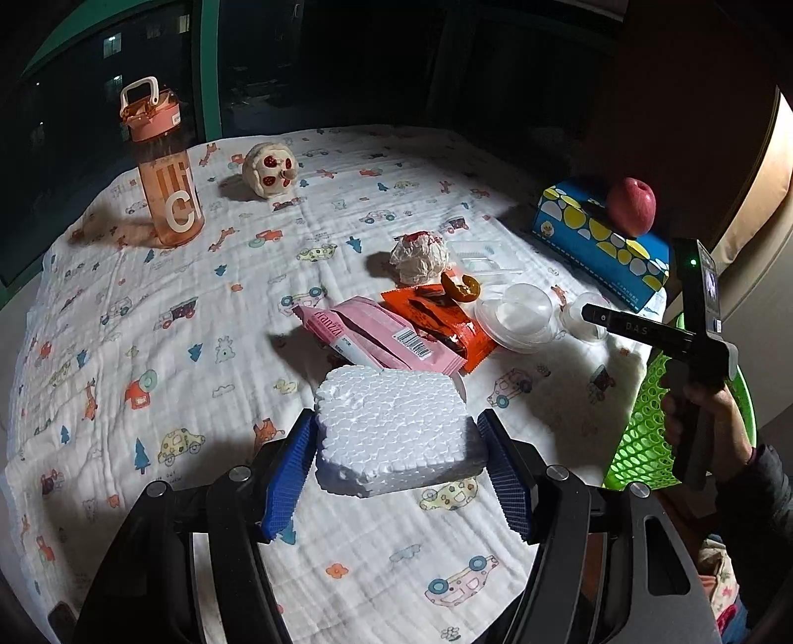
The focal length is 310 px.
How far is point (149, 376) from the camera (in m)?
0.214
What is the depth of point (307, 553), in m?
0.161
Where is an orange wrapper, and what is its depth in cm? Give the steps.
Position in the image: (427, 307)
Endpoints: (404, 288), (486, 356)
Apparent span = sqrt((486 - 404)^2 + (356 - 288)^2) = 107 px
Real span: about 10.1 cm
Distance = focal length * real span / apparent span = 310 * 10.1 / 107 = 29.3 cm
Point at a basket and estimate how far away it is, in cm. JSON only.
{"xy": [643, 457], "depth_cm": 30.8}
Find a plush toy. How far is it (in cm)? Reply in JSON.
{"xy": [268, 166], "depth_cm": 35.3}
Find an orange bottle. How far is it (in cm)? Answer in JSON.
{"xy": [174, 186], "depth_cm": 26.3}
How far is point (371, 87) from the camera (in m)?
0.545
